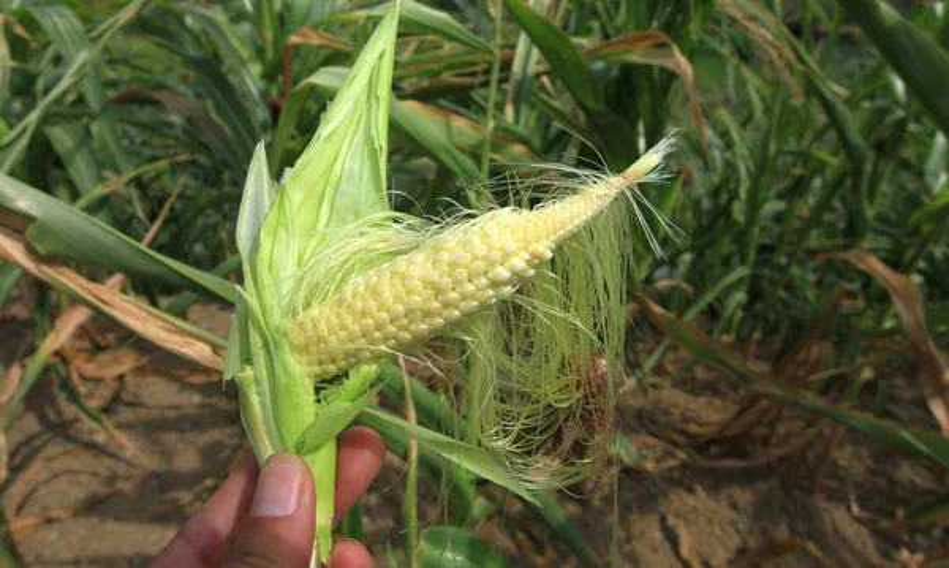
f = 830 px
the green leaf located at <457, 453> to the corn cob located at <446, 277> dist: 0.057 metres
the corn cob est. width: 0.024 metres
